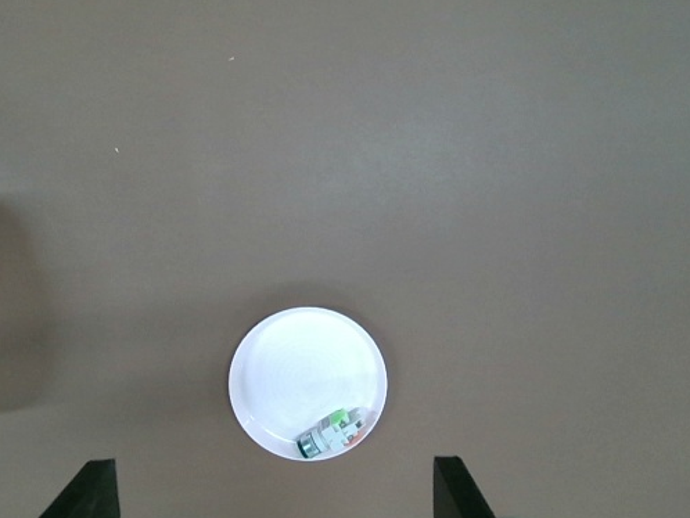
What is the Euclidean distance between the spot at column 435, row 270 and the spot at column 428, row 47? I need it in centimeters. Just the number. 25.3
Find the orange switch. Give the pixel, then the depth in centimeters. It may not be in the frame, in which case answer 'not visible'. not visible
What's the range from the camera to the round white plate? I need it in centimeters. Just the number. It may not be in the frame, in which case answer 'not visible'. 62.9
I need the actual distance from the spot at column 101, row 442 to the spot at column 142, row 351, not the on-screen one. I need it in centimeters. Just the number. 12.5
